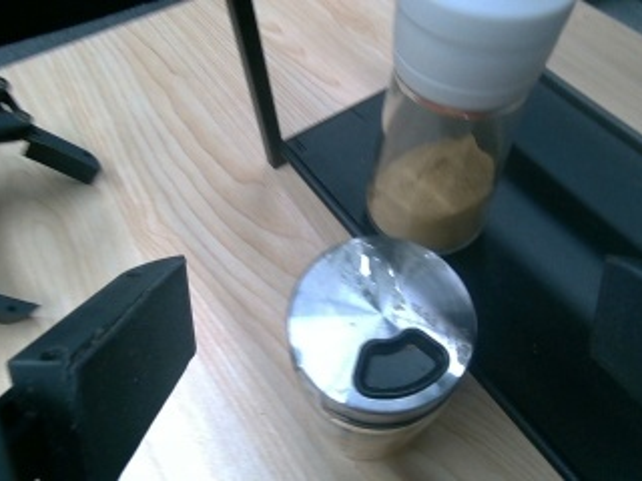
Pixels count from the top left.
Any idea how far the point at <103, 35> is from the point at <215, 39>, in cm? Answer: 9.9 centimeters
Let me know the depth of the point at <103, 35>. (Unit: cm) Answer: 39.0 centimeters
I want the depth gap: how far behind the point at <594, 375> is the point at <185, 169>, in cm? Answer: 8.6 centimeters
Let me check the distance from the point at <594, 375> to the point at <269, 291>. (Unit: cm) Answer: 17.4 centimeters
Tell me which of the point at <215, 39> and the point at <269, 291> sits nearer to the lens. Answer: The point at <269, 291>
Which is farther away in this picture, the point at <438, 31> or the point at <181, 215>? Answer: The point at <181, 215>
